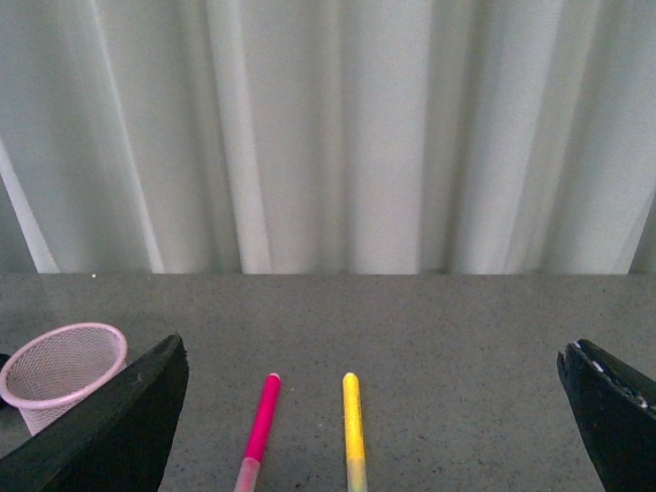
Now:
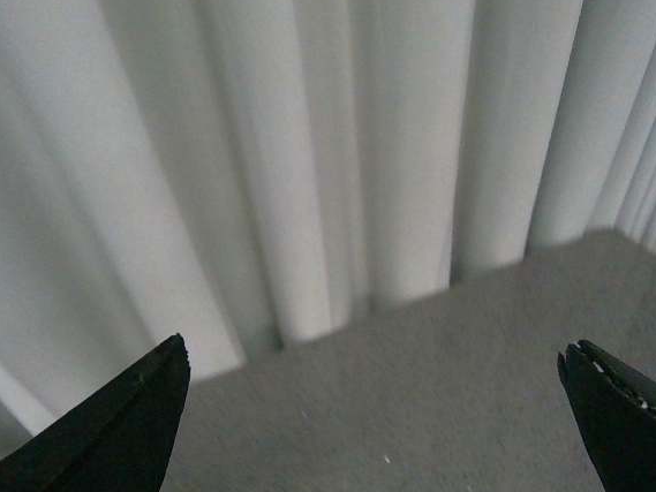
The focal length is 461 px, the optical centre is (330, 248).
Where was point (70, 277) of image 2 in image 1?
[323, 143]
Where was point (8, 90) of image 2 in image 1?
out of view
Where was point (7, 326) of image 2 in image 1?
[276, 159]
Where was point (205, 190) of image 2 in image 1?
[444, 101]
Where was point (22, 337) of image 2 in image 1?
[280, 172]
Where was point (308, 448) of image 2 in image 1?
[464, 336]
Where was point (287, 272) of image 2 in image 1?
[482, 198]
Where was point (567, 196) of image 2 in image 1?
out of view
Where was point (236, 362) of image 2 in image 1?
[412, 268]
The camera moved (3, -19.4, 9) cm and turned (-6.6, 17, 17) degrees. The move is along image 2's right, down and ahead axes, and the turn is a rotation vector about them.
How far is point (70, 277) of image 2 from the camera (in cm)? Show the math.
Same point in image 1: (323, 143)
Lens distortion: small
Without the rotation = (323, 143) rotated by (6.6, -17, -17) degrees = (138, 106)
Disparity in y = 106 - 277 = -171 px
Pixels from centre = 106 - 248 = -142 px
Depth = (focal length * move down - pixels from centre * move ahead) / disparity = (461 * (-19.4) - (-142) * 9) / (-171) = (-8943.4 - (-1278)) / (-171) = -7665.4 / (-171) = 44.8 cm
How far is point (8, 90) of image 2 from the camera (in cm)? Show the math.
Same point in image 1: out of view, so can't triangulate
Depth ~ 33.7 cm
